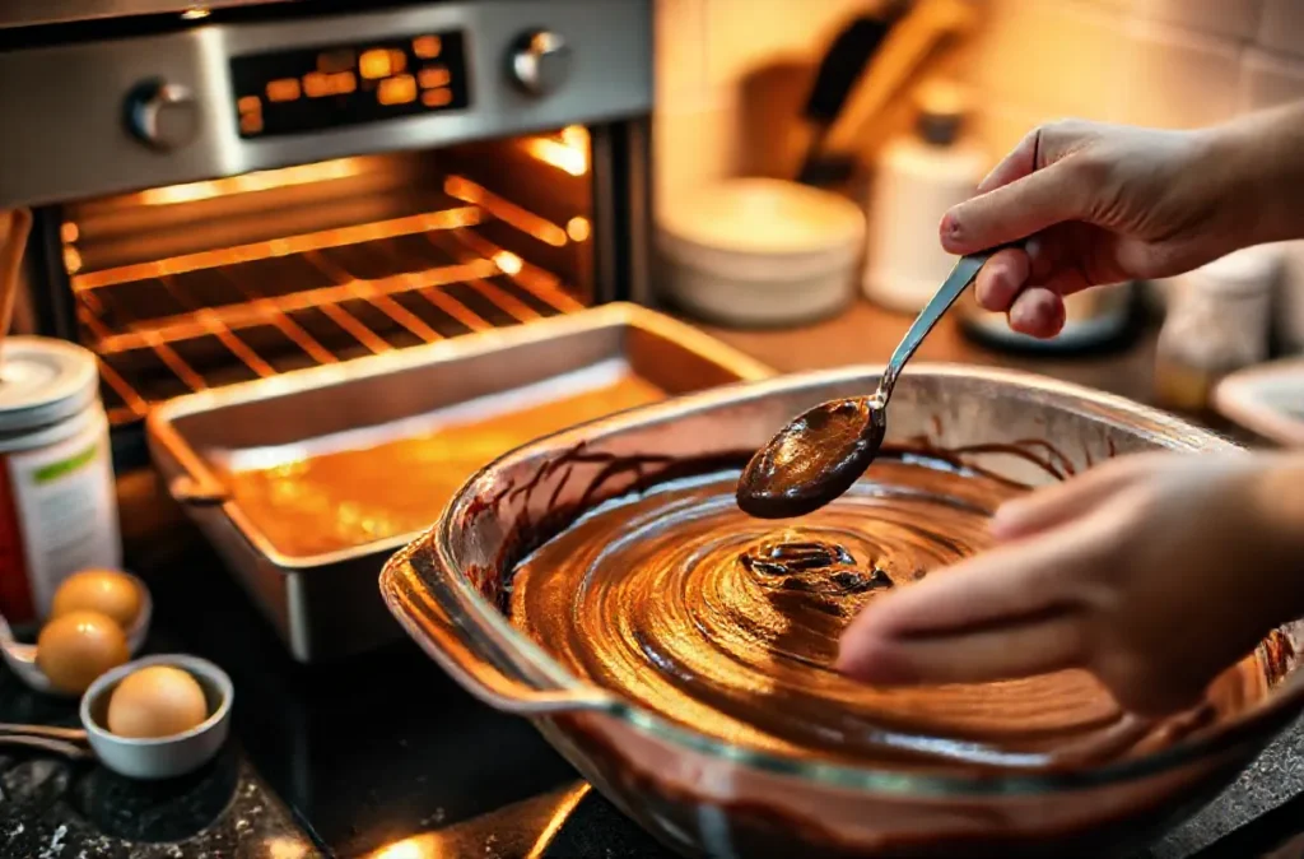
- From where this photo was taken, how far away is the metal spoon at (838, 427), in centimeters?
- Approximately 98.5 cm.
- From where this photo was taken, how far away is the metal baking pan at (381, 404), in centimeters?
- Approximately 121.1 cm.
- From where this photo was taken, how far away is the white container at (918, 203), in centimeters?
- Approximately 133.1 cm.
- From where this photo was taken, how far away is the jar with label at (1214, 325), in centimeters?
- Approximately 122.5 cm.
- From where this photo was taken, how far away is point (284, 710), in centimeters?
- Approximately 101.2 cm.
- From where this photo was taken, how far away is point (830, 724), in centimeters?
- Approximately 88.0 cm.
